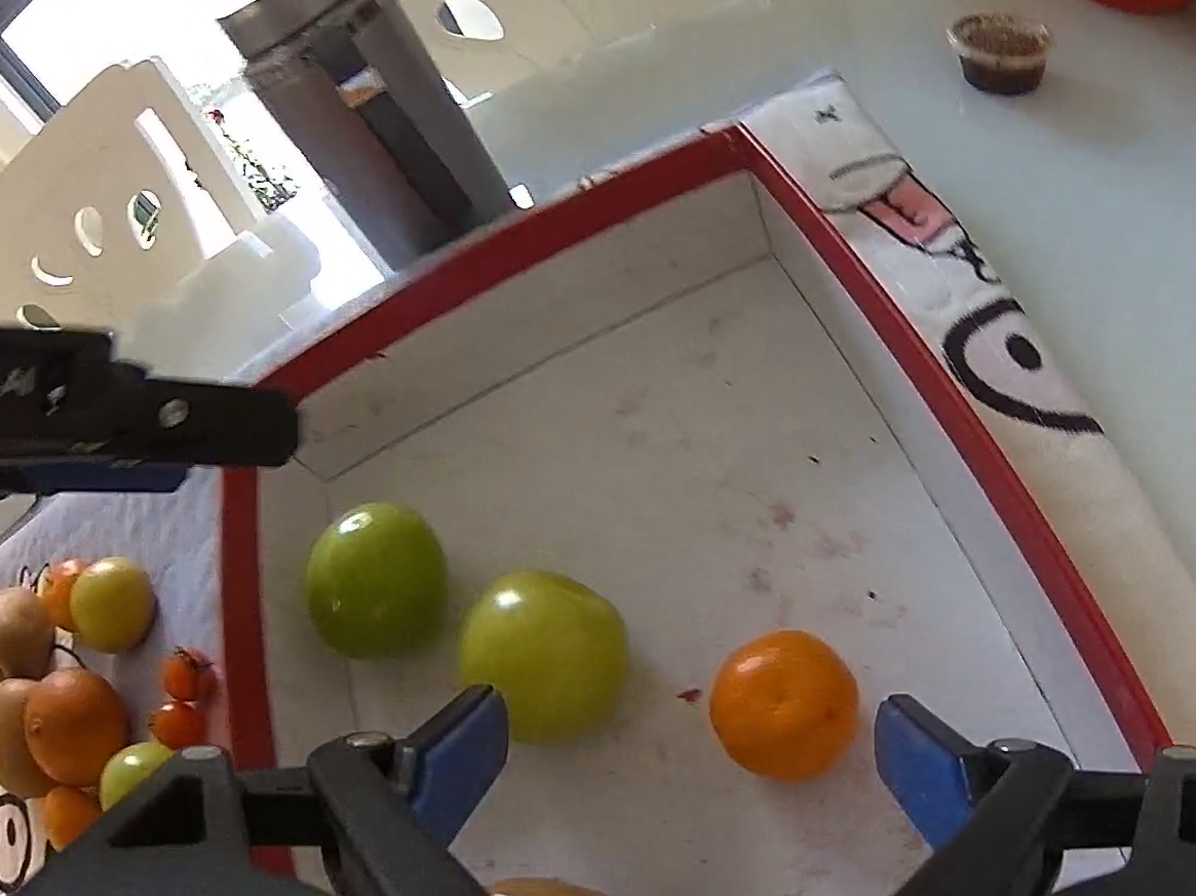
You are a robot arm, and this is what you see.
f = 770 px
The orange: how wide? I need it in centimetres. Use a full sentence. From the image, the width of the orange is estimated at 3.8 centimetres.
distance camera the orange
I need it in centimetres. Use a full sentence. The photo places the orange at a depth of 18.8 centimetres.
